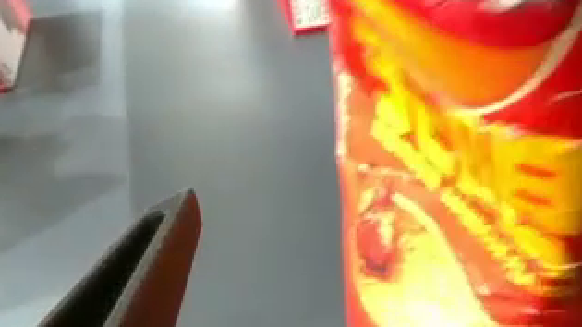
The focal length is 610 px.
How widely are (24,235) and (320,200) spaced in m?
0.14

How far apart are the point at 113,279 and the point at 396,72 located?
5.5cm

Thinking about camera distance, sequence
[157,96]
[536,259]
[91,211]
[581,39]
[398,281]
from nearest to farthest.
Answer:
1. [581,39]
2. [536,259]
3. [398,281]
4. [91,211]
5. [157,96]

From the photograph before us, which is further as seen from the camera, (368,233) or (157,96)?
(157,96)

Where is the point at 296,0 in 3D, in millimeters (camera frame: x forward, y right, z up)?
(392, 5, 100)

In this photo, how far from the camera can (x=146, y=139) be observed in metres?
0.35

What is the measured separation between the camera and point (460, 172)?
0.09 metres

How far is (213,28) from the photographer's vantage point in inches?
17.03

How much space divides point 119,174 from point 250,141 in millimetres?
68

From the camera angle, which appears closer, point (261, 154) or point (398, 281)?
point (398, 281)

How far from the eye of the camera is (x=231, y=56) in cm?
40.2

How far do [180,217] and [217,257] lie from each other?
0.16 metres

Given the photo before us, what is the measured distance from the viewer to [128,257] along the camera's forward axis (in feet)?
0.34

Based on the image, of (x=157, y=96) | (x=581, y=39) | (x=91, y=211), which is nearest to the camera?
(x=581, y=39)

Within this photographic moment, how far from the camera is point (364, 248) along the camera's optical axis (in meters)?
0.12

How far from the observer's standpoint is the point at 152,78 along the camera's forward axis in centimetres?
39.3

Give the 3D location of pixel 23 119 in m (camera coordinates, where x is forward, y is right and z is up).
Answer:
(0.375, -0.149, 0.023)

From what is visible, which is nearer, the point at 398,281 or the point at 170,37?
the point at 398,281

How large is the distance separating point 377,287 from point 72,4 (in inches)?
16.77

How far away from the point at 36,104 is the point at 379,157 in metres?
0.33

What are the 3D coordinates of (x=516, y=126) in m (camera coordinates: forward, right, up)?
(0.079, 0.030, 0.005)

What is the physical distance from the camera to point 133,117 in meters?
0.36

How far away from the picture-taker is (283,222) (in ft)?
0.92
